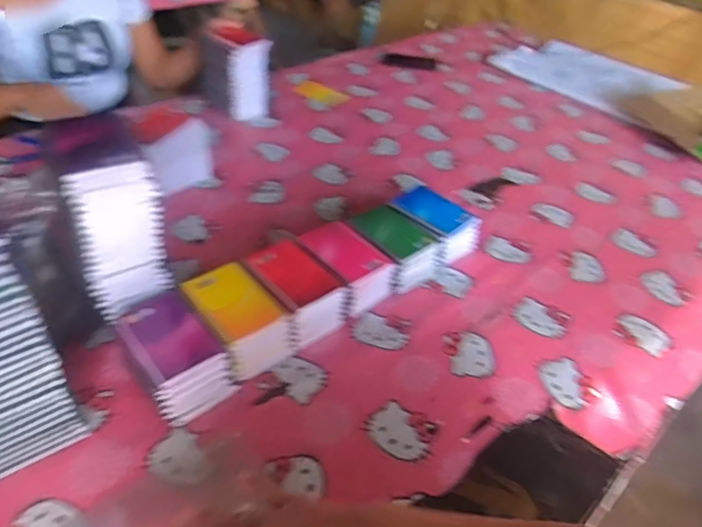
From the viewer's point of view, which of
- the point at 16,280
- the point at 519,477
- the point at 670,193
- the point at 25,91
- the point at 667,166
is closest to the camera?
the point at 16,280

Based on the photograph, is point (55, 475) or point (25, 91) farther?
point (25, 91)

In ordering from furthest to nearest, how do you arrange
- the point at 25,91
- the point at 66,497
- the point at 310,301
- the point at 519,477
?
the point at 25,91
the point at 310,301
the point at 519,477
the point at 66,497

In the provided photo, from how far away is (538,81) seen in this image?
1.753 meters

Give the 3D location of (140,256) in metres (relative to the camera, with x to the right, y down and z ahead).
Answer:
(-0.275, -0.009, 0.708)

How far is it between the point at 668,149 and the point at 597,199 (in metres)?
0.412

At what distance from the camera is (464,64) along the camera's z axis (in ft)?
5.820

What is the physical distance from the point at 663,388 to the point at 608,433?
139 millimetres

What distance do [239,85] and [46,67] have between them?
16.48 inches

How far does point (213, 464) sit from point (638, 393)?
1.958 ft

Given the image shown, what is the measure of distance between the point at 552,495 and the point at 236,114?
40.94 inches

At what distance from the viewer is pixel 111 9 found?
4.194 ft

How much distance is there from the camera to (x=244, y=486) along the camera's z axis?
0.461 m

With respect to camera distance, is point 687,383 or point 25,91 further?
point 25,91

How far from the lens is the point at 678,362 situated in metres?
0.829

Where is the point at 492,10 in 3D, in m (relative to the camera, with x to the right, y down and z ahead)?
(0.614, -1.101, 2.361)

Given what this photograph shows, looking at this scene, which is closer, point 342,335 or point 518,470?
point 518,470

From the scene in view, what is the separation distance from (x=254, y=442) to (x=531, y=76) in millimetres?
1553

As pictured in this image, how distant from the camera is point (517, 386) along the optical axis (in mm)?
764

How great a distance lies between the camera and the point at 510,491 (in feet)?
2.120

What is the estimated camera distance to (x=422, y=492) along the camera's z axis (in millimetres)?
633

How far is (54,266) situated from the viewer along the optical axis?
25.99 inches

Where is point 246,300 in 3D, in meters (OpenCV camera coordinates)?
(-0.141, 0.051, 0.736)
